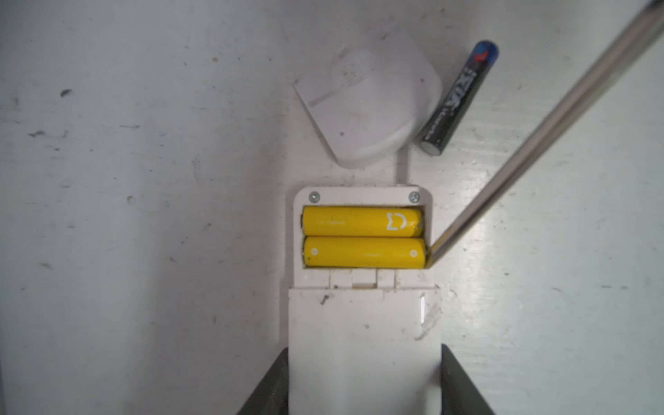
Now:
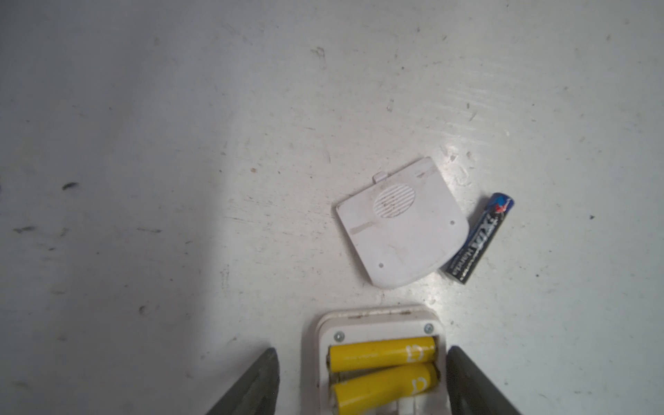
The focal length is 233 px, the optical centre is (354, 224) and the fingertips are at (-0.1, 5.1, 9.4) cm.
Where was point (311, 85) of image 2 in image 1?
out of view
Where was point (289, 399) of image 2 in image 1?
[265, 283]
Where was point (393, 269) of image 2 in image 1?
[355, 136]
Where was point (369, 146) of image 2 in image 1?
[329, 19]
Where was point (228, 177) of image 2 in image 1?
[192, 69]
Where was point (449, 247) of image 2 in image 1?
[418, 107]
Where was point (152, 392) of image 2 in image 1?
[142, 273]
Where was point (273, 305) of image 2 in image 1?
[242, 191]
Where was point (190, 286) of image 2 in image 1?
[167, 176]
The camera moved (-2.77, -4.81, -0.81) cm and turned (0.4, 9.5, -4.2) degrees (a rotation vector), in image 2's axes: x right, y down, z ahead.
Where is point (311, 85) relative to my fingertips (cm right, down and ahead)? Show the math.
Match in image 1: out of view, so can't triangulate
Depth ≈ 9.9 cm
Right of the camera ≈ -1.8 cm
Down from the camera ≈ -5.5 cm
Offset = (right, down, depth) − fingertips = (-1.8, -5.5, 9.9) − (-0.1, 5.1, 9.4) = (-1.7, -10.6, 0.5) cm
Is that point where the fingertips would close? no
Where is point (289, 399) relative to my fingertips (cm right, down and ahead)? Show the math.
Match in image 1: (265, 283)
Lens distortion: small
Corrected for the turn = (265, 283) rotated by (-0.4, -9.5, 4.2) degrees = (212, 281)
Parallax in y = 281 − 399 = -118 px
Pixels from centre = 281 − 224 = 57 px
Depth = (focal length × move down − pixels from centre × move ahead) ÷ parallax = (233 × (-4.81) − 57 × (-0.81)) ÷ (-118) = (-1120.73 − (-46.17)) ÷ (-118) = -1074.56 ÷ (-118) = 9.1 cm
Right of the camera ≈ -2.6 cm
Down from the camera ≈ 6.4 cm
Offset = (right, down, depth) − fingertips = (-2.6, 6.4, 9.1) − (-0.1, 5.1, 9.4) = (-2.5, 1.3, -0.3) cm
Is that point where the fingertips would close? maybe
